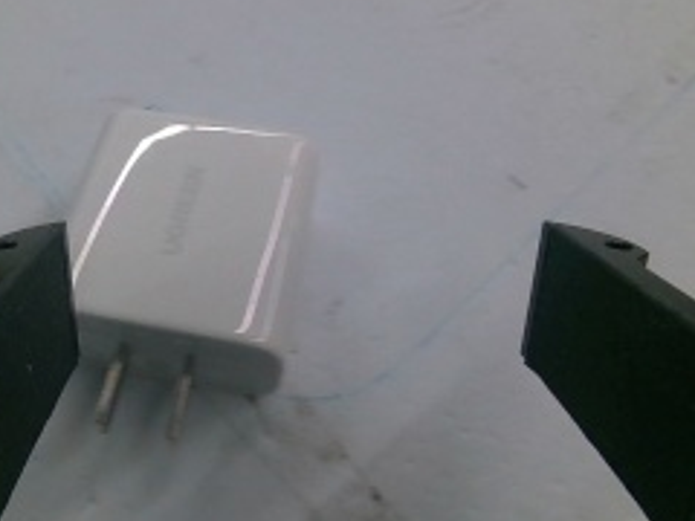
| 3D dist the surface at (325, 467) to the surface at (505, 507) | 3.5 centimetres |
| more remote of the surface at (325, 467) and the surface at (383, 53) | the surface at (383, 53) |
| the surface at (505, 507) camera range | 12.7 centimetres |
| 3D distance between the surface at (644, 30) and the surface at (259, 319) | 16.4 centimetres |
